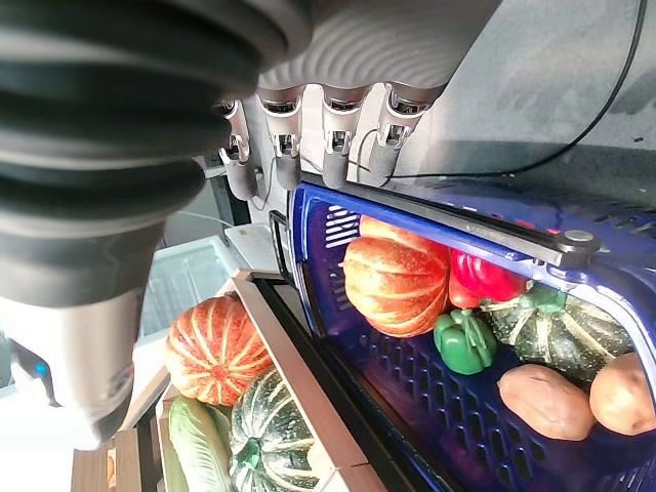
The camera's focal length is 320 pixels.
<question>Tell me which of pixel (x=93, y=416) and pixel (x=580, y=174) is more distant from the lens. Answer in a sentence.</question>
<answer>Between pixel (x=93, y=416) and pixel (x=580, y=174), the more distant from the lens is pixel (x=580, y=174).</answer>
<question>How far does pixel (x=634, y=425) lie from the point of view of this shot? Answer in a sentence.</question>
<answer>Looking through the camera, pixel (x=634, y=425) is about 289 millimeters away.</answer>
<question>How far off is pixel (x=539, y=158) from whoever took this picture? Answer in a sentence.</question>
<answer>The distance between the lens and pixel (x=539, y=158) is 489 millimeters.</answer>
